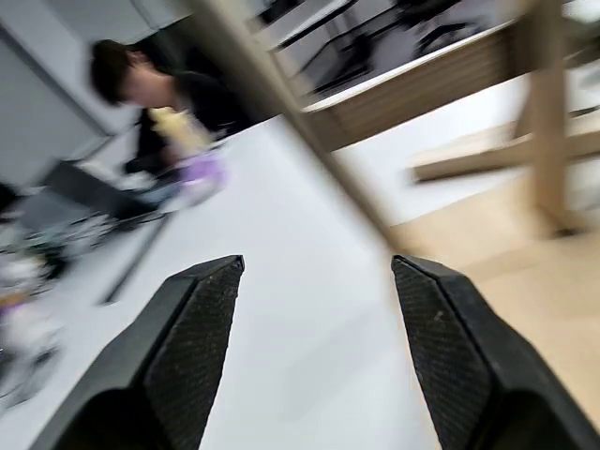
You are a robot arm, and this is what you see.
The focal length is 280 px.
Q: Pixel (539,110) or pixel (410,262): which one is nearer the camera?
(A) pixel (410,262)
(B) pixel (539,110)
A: (A)
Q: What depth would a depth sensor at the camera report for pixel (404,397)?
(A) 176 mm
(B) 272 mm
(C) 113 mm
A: (A)
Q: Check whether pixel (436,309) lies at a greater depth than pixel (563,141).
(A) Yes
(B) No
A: (B)
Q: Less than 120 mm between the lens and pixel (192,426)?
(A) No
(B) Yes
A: (B)
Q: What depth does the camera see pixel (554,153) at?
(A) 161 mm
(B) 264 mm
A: (A)
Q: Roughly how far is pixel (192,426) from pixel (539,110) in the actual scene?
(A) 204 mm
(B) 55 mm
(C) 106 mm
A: (A)
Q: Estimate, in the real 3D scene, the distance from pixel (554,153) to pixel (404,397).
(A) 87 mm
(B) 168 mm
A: (B)
